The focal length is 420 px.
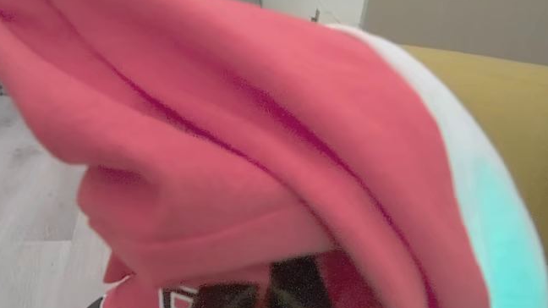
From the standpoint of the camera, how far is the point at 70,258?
3.740 ft

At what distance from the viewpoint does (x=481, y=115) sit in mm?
948

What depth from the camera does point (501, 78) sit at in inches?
37.19

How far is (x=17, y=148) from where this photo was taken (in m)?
1.852

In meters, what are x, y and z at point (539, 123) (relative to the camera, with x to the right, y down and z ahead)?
(0.513, -0.059, 0.830)

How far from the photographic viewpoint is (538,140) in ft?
2.711

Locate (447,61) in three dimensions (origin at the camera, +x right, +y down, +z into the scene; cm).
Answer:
(46.1, -24.5, 113.7)

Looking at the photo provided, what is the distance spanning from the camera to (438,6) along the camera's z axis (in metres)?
1.555

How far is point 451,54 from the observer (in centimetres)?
118.3

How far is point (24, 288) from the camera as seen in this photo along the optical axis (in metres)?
0.996

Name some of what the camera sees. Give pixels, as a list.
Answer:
- clothing [243, 143]
